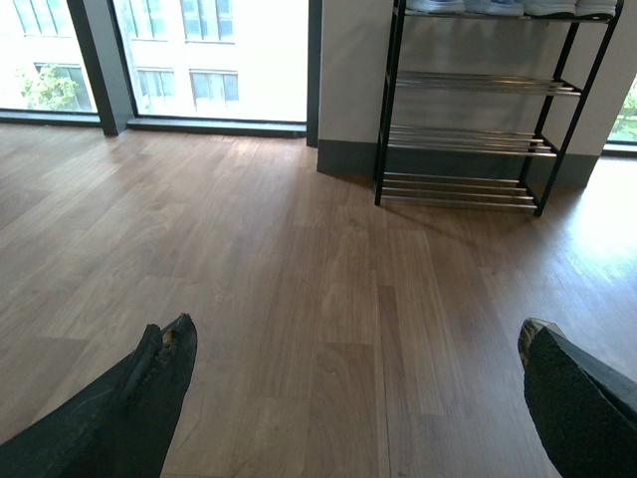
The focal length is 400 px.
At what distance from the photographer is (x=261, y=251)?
983 mm

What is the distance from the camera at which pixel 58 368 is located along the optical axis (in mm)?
670

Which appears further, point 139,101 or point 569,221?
point 139,101

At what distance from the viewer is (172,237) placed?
103.6 centimetres

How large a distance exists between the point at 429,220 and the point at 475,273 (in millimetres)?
258

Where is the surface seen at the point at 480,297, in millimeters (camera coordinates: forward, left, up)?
(843, -345, -112)

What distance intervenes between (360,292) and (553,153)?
77.6 cm

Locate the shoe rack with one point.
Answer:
(468, 110)

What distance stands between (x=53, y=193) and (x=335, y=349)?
108.8 centimetres

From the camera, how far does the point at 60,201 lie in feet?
3.970

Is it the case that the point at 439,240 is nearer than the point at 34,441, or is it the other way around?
the point at 34,441

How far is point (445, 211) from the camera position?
1174 mm

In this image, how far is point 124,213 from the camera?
1151mm

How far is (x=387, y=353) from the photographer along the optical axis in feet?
2.339

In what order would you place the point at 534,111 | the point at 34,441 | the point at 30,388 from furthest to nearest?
the point at 534,111 → the point at 30,388 → the point at 34,441

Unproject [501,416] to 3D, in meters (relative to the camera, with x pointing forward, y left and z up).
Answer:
(0.615, -0.286, -0.269)

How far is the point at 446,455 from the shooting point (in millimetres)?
563

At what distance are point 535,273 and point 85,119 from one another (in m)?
1.928
